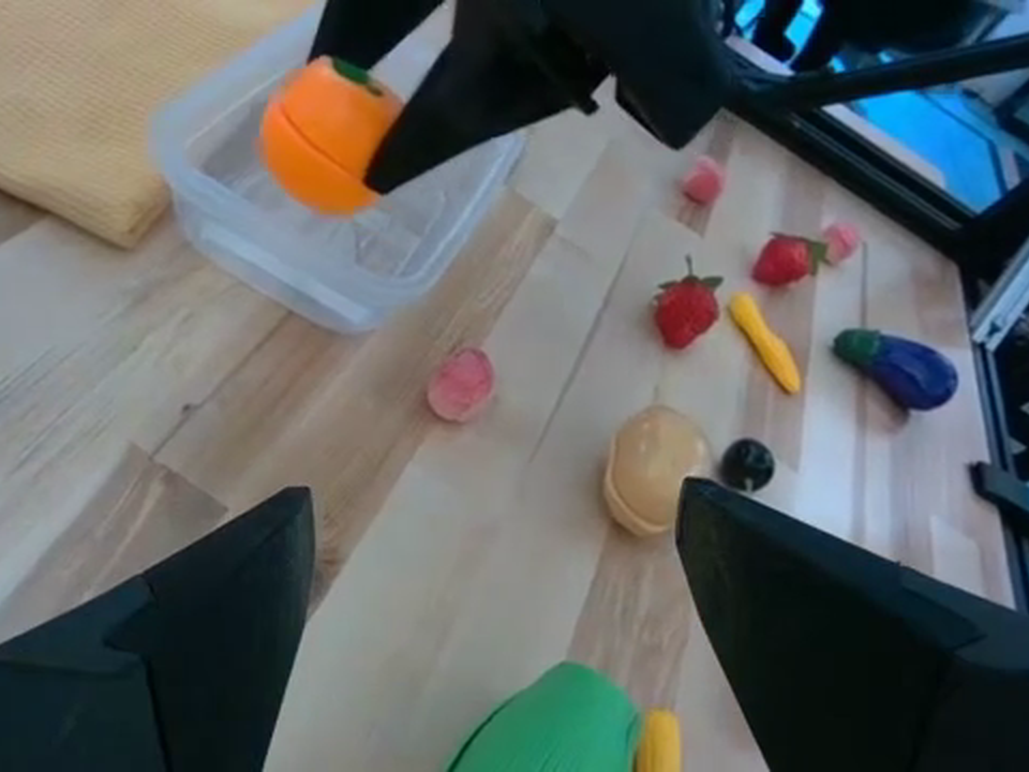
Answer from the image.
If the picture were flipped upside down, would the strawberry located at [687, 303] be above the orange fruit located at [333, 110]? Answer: Yes.
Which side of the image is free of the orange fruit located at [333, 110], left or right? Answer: Right.
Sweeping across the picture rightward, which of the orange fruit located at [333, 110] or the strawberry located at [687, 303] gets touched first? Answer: The orange fruit.
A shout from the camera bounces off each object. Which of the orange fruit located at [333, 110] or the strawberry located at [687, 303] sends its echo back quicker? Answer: The orange fruit.
